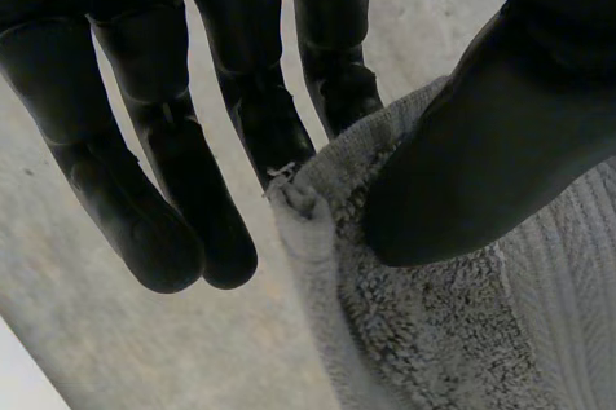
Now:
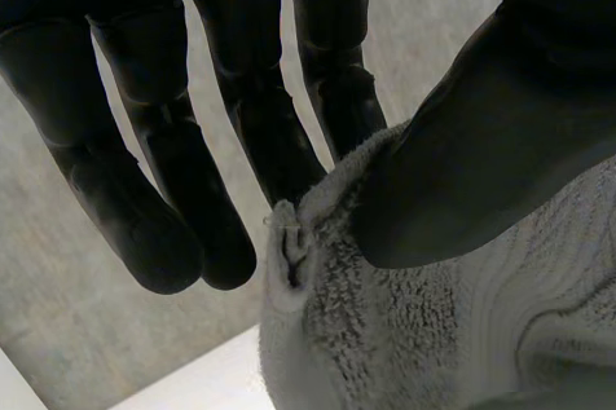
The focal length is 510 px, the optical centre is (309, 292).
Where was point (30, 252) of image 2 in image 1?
[127, 363]
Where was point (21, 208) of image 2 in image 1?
[119, 324]
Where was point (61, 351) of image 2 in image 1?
out of view
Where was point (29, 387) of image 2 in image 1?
out of view
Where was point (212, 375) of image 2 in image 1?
out of view
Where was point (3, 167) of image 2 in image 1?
[103, 289]
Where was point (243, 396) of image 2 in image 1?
out of view
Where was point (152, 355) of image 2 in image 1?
out of view
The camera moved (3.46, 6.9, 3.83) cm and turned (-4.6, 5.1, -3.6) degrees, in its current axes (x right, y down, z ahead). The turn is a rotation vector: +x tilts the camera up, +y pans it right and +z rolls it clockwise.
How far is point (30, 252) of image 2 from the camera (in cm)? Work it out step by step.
Match in image 1: (127, 363)
Lens distortion: small
Without the rotation = (127, 363) rotated by (4.6, -5.1, 3.6) degrees = (73, 310)
Disparity in y = 310 − 252 = 58 px
Pixels from centre = 310 − 292 = 18 px
Depth = (focal length × move down − pixels from centre × move ahead) ÷ disparity = (510 × 6.9 − 18 × 3.83) ÷ 58 = (3519 − 68.94) ÷ 58 = 3450.06 ÷ 58 = 59.5 cm
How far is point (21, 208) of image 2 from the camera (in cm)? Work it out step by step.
Match in image 1: (119, 324)
Lens distortion: small
Without the rotation = (119, 324) rotated by (4.6, -5.1, 3.6) degrees = (65, 270)
Disparity in y = 270 − 208 = 62 px
Pixels from centre = 270 − 292 = -22 px
Depth = (focal length × move down − pixels from centre × move ahead) ÷ disparity = (510 × 6.9 − (-22) × 3.83) ÷ 62 = (3519 − (-84.26)) ÷ 62 = 3603.26 ÷ 62 = 58.1 cm
